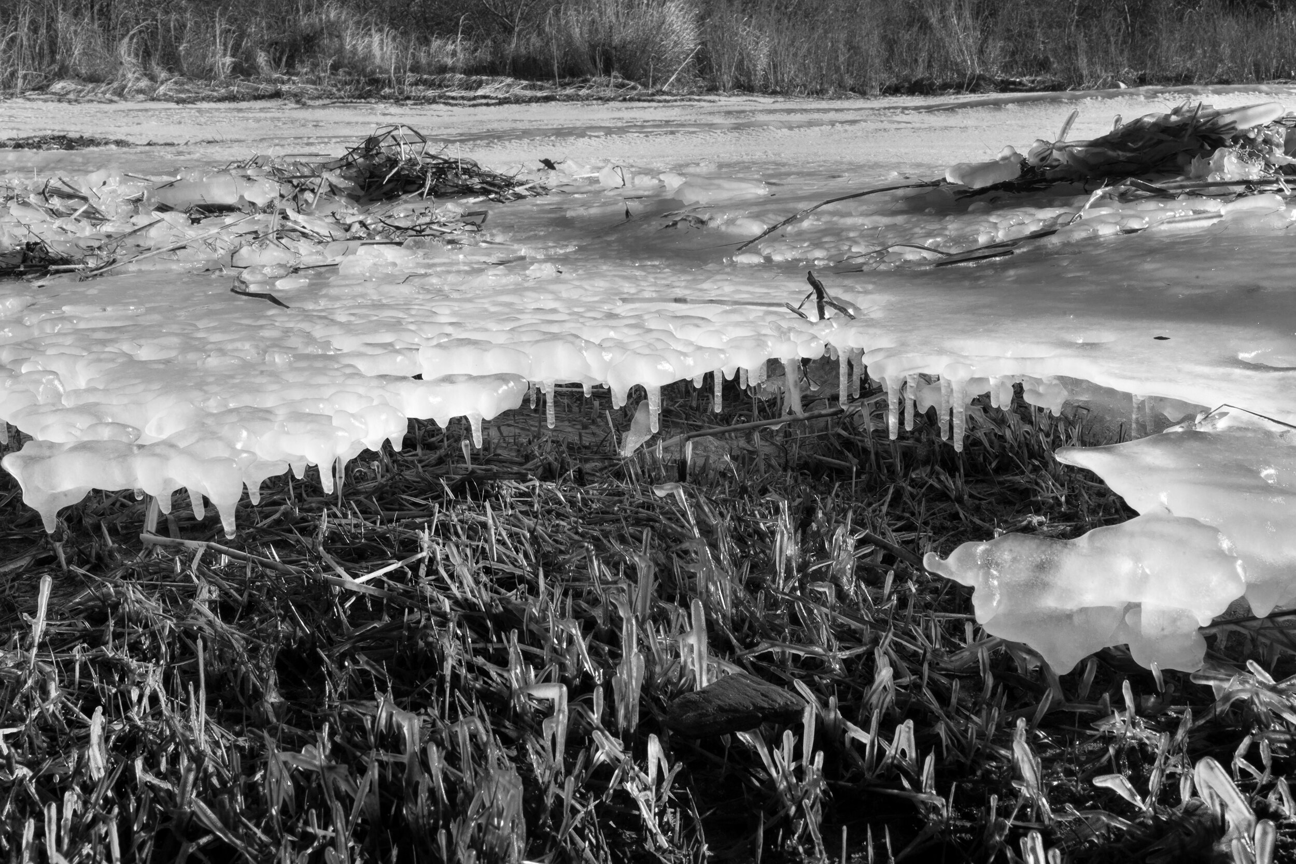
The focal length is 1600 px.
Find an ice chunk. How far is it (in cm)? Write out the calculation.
Position in the image: (1102, 588)
Edge pixels: (931, 570), (1244, 586)
Size in pixels = √((1244 - 931)² + (586 - 570)²) = 313 px
True size ≈ 39.0 cm
Depth = focal length × true size / size in pixels = 1600 × 39.0 / 313 = 199.4 cm
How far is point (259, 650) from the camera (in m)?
2.176
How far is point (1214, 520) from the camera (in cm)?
199.3
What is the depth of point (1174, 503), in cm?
203.1
